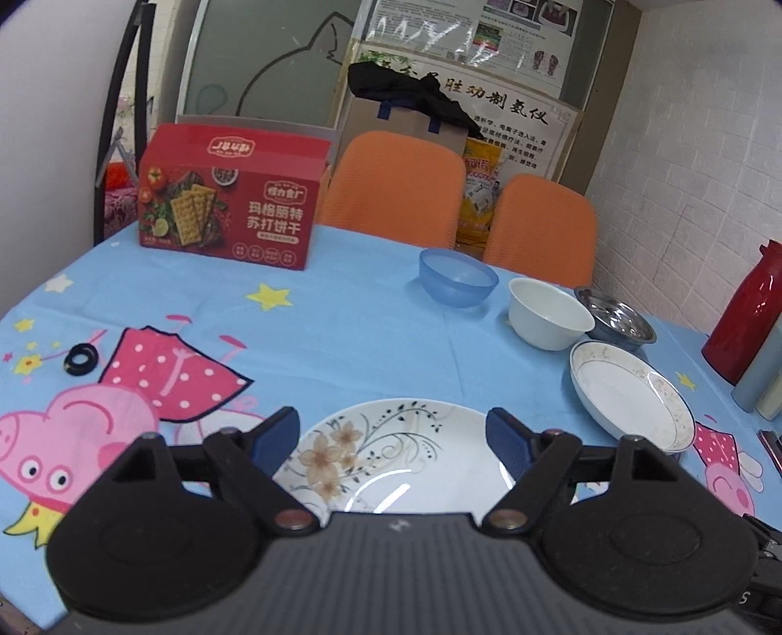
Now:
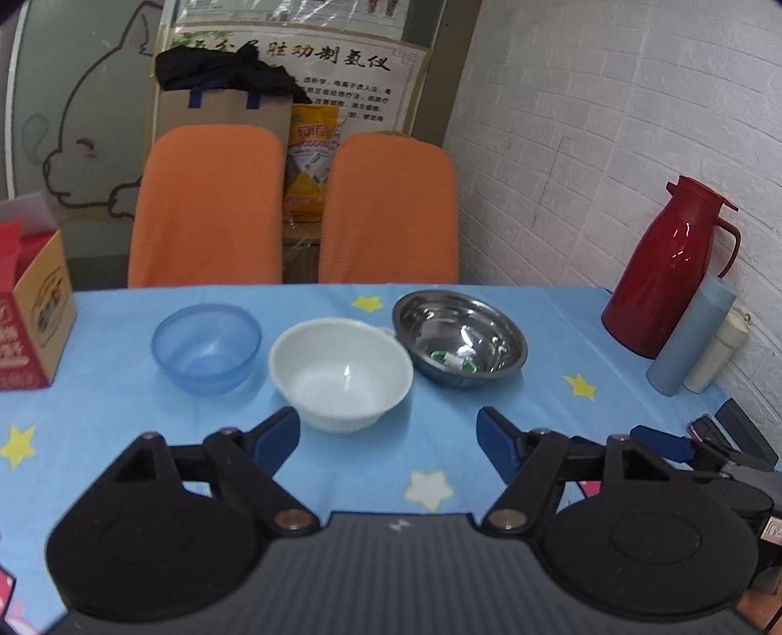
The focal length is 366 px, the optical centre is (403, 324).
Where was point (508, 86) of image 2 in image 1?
[645, 155]
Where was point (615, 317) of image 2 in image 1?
[710, 352]
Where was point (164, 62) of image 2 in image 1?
[357, 73]
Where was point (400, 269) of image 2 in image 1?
hidden
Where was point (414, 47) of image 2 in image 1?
[568, 107]
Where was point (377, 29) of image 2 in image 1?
[539, 85]
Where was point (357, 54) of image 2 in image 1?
[521, 104]
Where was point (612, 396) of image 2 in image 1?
[706, 395]
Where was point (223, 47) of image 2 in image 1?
[406, 72]
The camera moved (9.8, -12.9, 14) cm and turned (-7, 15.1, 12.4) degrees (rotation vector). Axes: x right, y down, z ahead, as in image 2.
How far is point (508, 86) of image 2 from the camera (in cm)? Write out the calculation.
Same point in image 1: (645, 155)
Lens distortion: too large to triangulate
Estimated depth: about 88.9 cm
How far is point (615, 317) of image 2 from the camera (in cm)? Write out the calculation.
Same point in image 1: (710, 352)
Lens distortion: too large to triangulate
Estimated depth: about 52.5 cm
